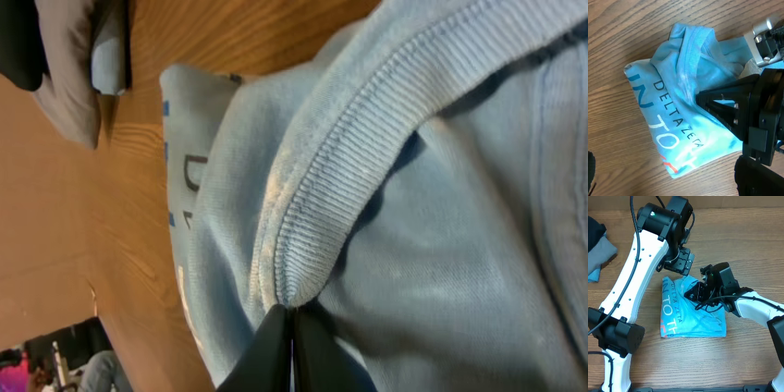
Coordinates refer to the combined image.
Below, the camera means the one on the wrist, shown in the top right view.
Find the distance between the ribbed collar located at column 696, row 51 and the camera. 0.246 m.
Depth-wise, which is further back, the sky-blue T-shirt located at column 671, row 82 or the surface at column 725, row 130? The surface at column 725, row 130.
Say whether the surface at column 765, row 182 sits closer to the lens than the surface at column 780, row 134 does. Return a boolean. True
Not the pixel distance, the real one: how far is the surface at column 765, row 182 from the ribbed collar located at column 696, row 51? 0.199 m.
What's the camera depth reading for the surface at column 748, row 33? 0.162 m.
Pick the nearer of the surface at column 650, row 68 and the surface at column 657, row 147. The surface at column 650, row 68.
Tell me how far into the scene the surface at column 759, row 135 sits, measured from the camera. 0.169 m.
how far the sky-blue T-shirt located at column 671, row 82 from the surface at column 780, row 134 0.138 m.
